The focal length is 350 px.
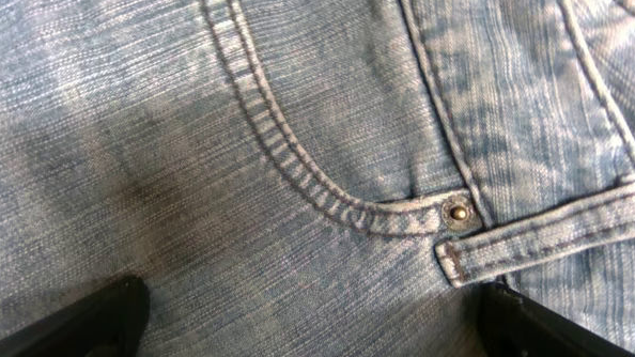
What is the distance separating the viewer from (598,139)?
0.346ft

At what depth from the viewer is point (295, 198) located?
0.102 metres

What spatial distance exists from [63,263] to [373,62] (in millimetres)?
107

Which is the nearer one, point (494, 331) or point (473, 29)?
point (494, 331)

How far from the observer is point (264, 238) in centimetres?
9.9

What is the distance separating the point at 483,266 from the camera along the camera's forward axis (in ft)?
0.331

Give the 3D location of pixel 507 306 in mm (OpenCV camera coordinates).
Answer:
(45, 31, 83)

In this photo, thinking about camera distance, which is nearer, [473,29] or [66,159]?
[66,159]

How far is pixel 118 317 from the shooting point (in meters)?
0.081

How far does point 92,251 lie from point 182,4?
0.074 m

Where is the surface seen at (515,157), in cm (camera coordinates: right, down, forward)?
(6.0, -0.6, 10.5)

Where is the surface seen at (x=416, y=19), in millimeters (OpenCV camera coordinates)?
(33, -53, 114)

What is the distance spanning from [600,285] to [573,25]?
0.268 ft

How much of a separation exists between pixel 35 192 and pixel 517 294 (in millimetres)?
125

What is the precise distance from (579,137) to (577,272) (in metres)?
0.041

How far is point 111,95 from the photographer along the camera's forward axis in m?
0.094

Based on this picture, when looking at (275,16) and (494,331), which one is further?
(275,16)

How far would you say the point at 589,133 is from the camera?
0.106 m

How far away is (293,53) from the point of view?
111mm

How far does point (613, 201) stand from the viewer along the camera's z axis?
10.3 cm

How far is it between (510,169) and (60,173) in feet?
0.420
